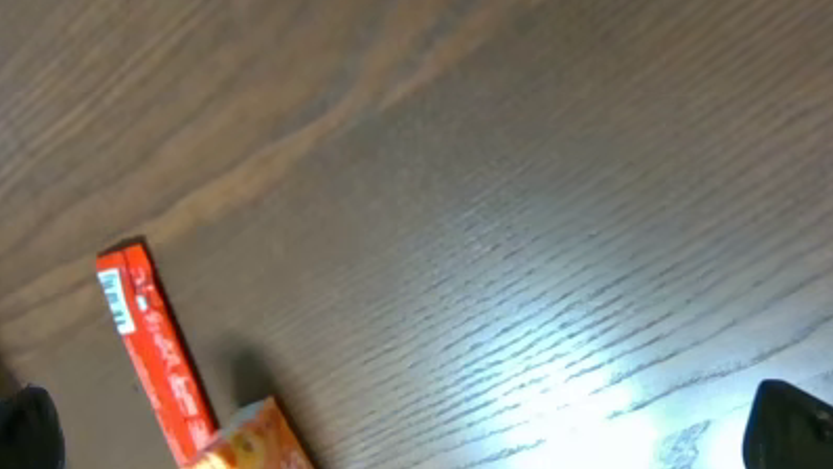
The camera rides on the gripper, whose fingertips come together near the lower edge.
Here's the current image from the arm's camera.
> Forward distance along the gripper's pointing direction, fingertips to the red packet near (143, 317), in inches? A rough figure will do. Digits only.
8
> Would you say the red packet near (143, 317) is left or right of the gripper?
left
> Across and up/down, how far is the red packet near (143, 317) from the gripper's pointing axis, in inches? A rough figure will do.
5 left, 5 down
